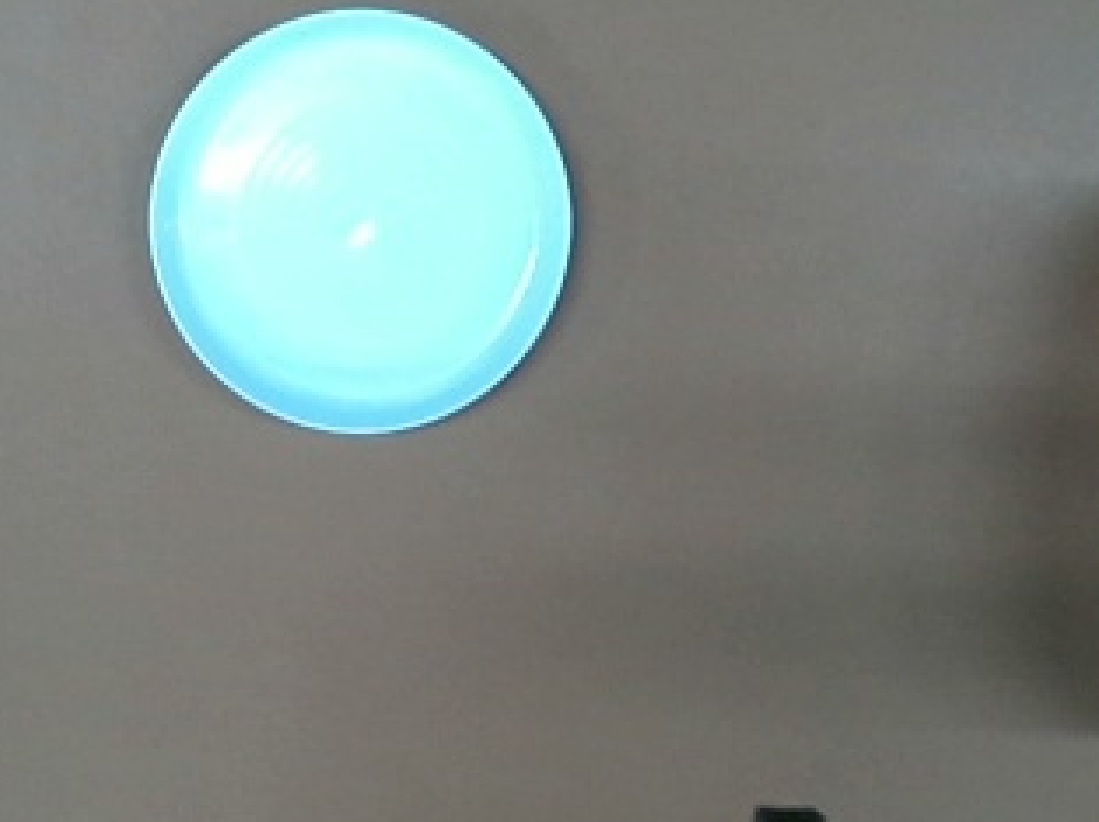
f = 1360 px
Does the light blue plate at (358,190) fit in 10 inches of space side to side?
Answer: yes
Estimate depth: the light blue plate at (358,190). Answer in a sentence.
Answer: That's 23.9 inches.
